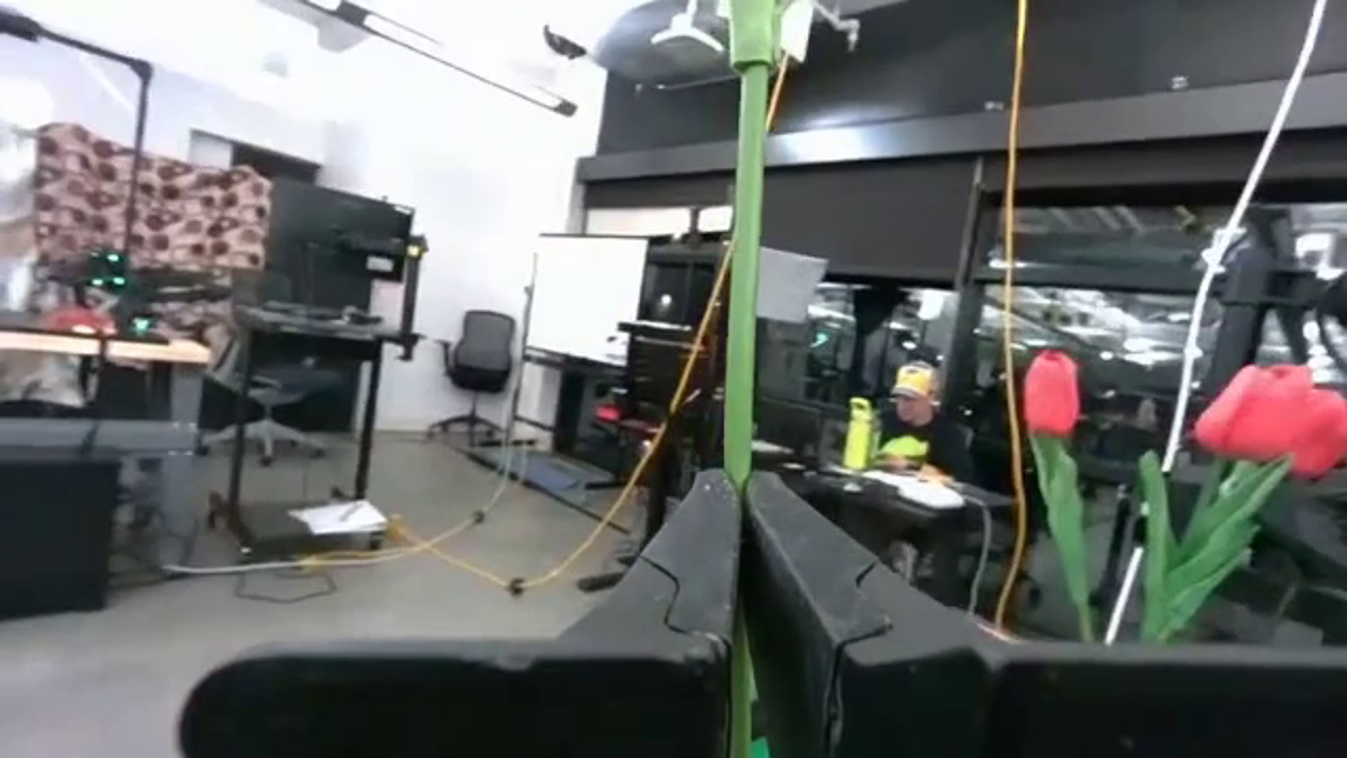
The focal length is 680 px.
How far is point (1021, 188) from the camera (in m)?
3.113
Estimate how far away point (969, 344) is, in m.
3.285
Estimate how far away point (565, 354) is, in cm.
458.8
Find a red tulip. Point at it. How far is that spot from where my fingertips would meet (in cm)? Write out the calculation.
Where the fingertips would meet: at (743, 505), depth ≈ 11.0 cm
Red tulip: at (1049, 380), depth ≈ 36.2 cm
Ahead = object depth − fingertip depth = 36.2 − 11.0 = 25.2 cm
Right of the fingertips ≈ 18.7 cm
Down from the fingertips ≈ -2.2 cm
Distance = √(ahead² + right² + down²) = √(25.2² + 18.7² + (-2.2)²) = 31.5 cm
